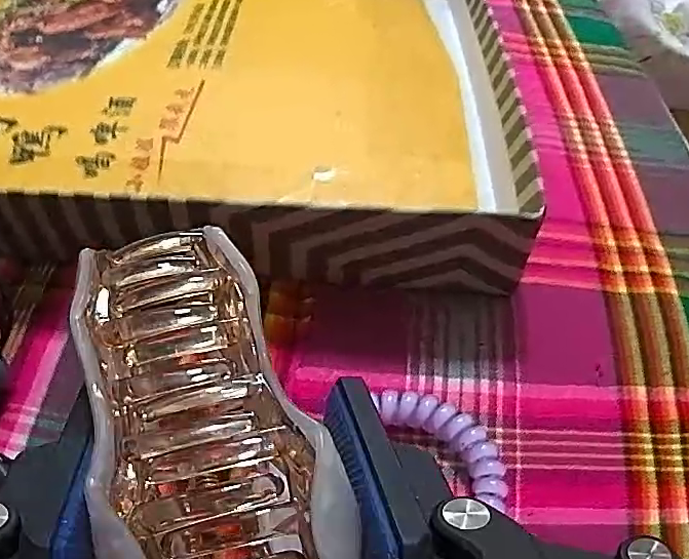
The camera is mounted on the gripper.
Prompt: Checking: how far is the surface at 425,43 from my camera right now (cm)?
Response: 28.7 centimetres

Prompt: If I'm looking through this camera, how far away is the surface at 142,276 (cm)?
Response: 11.0 centimetres

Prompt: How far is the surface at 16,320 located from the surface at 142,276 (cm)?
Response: 9.4 centimetres

